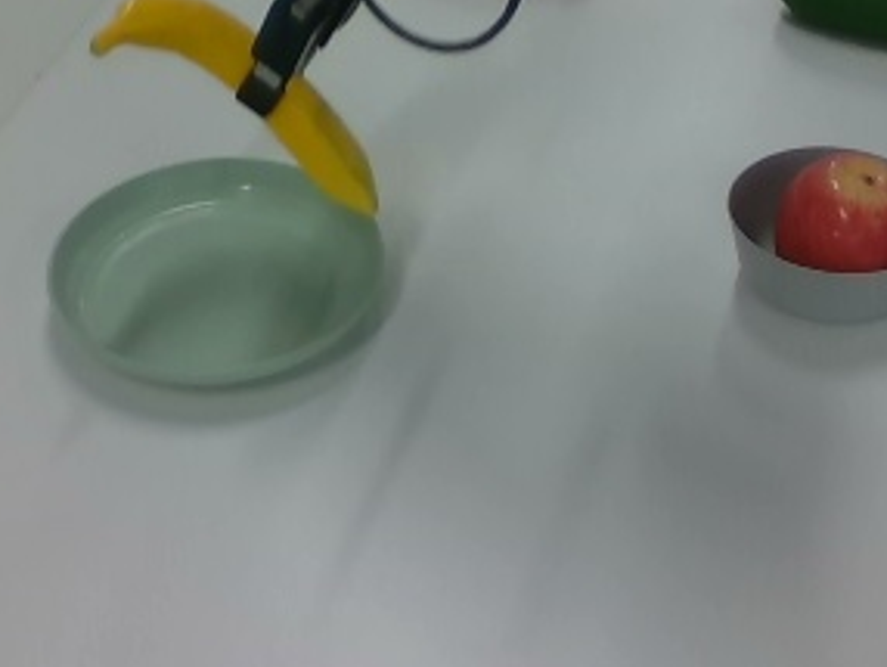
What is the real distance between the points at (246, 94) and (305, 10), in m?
0.094
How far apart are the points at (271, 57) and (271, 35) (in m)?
0.022
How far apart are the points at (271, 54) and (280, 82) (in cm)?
3.6
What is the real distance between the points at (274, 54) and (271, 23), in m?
0.032
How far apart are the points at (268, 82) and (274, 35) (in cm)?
5.4
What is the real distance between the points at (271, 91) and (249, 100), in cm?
1.4
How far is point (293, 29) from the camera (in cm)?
99.5
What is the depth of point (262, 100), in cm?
106.4
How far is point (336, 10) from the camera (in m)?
1.027
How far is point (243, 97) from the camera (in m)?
1.069
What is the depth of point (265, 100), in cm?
106.5
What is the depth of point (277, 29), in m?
1.006
